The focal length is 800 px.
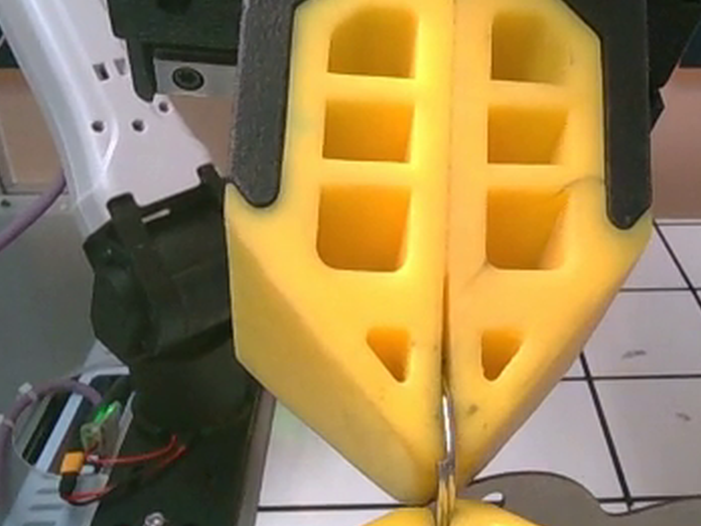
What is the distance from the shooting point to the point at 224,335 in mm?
419

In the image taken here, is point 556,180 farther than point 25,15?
No

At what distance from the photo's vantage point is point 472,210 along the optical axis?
93 mm

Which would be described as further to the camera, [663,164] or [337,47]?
[663,164]

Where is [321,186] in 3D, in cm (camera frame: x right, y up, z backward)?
(-0.3, 0.9, -9.3)

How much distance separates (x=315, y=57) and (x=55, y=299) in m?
0.55

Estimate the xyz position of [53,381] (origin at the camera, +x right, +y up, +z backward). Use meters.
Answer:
(-0.183, -0.073, -0.510)

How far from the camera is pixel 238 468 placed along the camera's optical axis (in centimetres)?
43.8

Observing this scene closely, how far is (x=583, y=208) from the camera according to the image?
0.10 meters

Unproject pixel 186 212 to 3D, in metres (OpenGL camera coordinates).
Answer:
(-0.079, 0.025, -0.396)

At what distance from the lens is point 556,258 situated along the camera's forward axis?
98mm

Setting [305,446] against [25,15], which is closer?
[25,15]

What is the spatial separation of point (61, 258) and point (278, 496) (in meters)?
0.32

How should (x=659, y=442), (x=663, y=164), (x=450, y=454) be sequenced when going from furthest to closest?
1. (x=663, y=164)
2. (x=659, y=442)
3. (x=450, y=454)

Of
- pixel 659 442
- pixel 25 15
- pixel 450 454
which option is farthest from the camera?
pixel 659 442

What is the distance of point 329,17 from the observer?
0.325ft

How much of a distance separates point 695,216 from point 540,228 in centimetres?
70.7

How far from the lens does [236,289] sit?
0.321 ft

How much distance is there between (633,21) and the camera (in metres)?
0.10

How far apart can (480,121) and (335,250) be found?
0.078 ft

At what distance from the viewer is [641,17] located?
0.340 feet

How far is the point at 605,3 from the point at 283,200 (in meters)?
0.05

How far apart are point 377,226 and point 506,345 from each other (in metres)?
0.02
